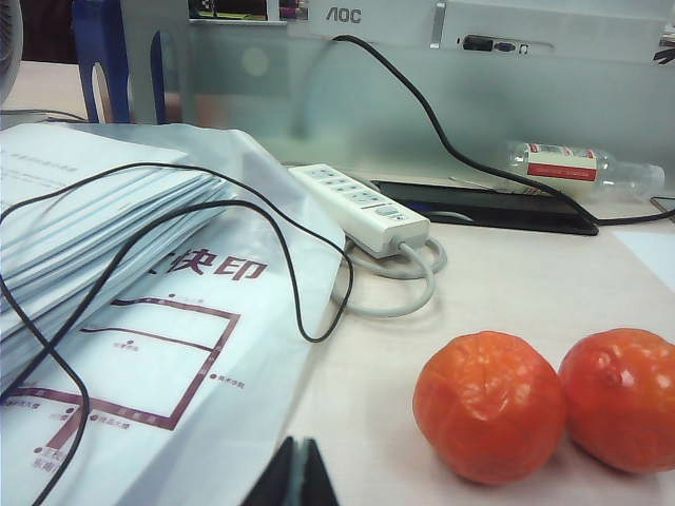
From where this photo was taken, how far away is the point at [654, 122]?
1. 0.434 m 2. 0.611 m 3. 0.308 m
2
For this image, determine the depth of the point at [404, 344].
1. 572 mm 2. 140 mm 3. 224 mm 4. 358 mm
4
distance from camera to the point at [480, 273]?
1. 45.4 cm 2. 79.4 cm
1
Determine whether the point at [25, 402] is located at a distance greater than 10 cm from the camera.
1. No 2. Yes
2
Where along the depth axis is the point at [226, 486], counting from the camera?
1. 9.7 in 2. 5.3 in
1
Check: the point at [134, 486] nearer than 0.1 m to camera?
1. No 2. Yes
1
